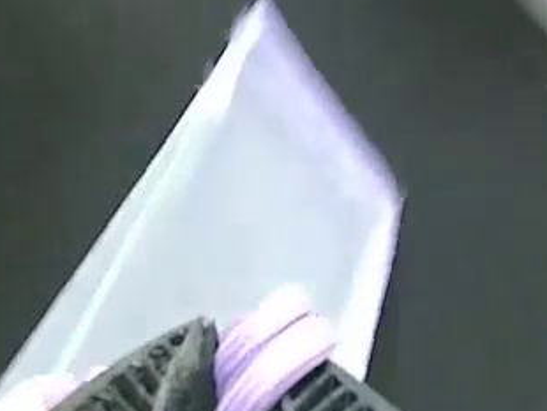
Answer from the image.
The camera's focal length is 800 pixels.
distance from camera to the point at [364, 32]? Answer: 43.5 cm.
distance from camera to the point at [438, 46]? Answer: 44.6 cm.
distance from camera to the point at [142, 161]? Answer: 37.7 cm.
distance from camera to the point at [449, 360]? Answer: 38.9 cm.
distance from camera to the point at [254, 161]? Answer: 39.3 cm.
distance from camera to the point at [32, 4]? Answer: 38.7 cm.
